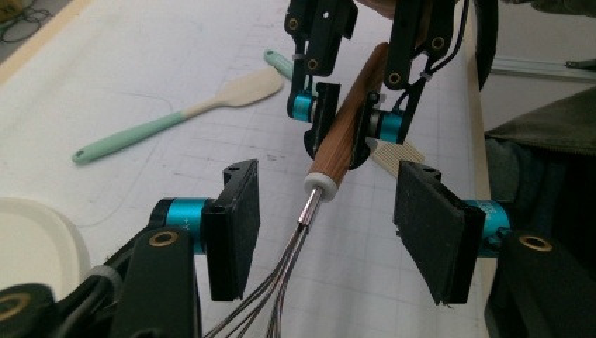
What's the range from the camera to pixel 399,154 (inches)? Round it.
The depth is 10 inches.

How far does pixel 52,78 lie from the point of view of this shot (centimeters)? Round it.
About 35 centimeters from the camera.

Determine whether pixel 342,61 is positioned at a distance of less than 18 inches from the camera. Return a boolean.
True

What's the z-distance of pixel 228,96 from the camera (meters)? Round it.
About 0.30 meters from the camera.

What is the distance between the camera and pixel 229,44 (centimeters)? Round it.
Depth: 35 centimeters.

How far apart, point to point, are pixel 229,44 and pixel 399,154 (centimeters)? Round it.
Around 23 centimeters.

